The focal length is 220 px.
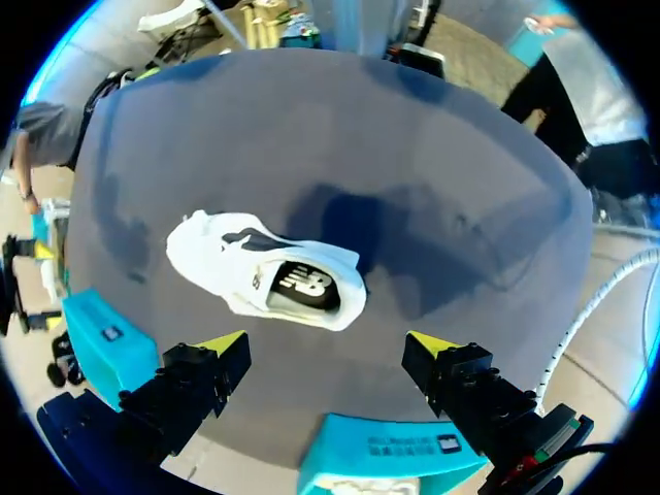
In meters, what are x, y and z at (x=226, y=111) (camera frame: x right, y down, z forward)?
(-0.171, -0.236, 0.281)

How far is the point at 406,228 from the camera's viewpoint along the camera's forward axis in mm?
287

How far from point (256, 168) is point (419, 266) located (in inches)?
10.83

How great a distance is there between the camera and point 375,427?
0.314 m

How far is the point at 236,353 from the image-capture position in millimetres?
91

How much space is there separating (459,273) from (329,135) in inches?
11.03

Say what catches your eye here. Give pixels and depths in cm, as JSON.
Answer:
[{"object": "shoe", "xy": [266, 282], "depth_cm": 20.0}, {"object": "dark insole", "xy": [300, 290], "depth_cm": 25.8}]

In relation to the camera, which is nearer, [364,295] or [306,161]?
[364,295]

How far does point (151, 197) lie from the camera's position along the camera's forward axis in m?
0.309

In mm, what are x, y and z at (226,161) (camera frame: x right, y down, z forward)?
(-159, -142, 292)

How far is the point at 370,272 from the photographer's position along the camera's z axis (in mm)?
298

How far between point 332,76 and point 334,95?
0.135 feet

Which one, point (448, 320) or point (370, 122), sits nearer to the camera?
point (370, 122)

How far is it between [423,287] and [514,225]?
0.206m

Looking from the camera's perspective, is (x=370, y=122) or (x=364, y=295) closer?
(x=364, y=295)

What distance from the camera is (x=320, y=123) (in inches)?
10.89

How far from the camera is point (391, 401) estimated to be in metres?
0.324

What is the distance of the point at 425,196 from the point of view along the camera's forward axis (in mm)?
280
